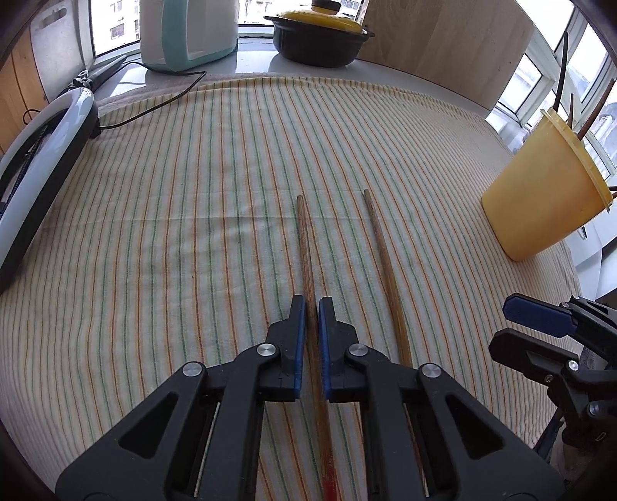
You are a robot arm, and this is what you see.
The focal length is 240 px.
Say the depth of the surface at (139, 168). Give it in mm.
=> Approximately 143 mm
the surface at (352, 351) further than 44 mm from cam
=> Yep
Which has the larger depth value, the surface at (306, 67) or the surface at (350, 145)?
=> The surface at (306, 67)
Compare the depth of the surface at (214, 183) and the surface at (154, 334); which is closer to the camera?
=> The surface at (154, 334)
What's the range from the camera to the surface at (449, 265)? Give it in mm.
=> Approximately 161 mm
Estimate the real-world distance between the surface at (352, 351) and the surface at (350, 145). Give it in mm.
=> Approximately 179 mm
